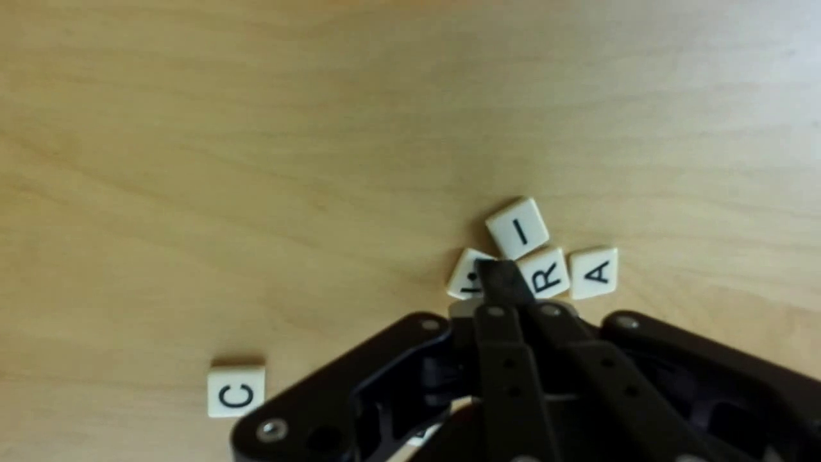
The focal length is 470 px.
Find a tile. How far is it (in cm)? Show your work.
Location: (517, 228)
Endpoints: (496, 241), (541, 218)
Size in the image = sqrt((541 - 496)^2 + (241 - 218)^2) = 51 px
Actual size: about 1.9 cm
Depth = focal length * actual size / size in the image = 470 * 1.9 / 51 = 17.5 cm
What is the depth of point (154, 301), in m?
0.152
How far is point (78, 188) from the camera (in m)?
0.137
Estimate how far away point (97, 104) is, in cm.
13.2
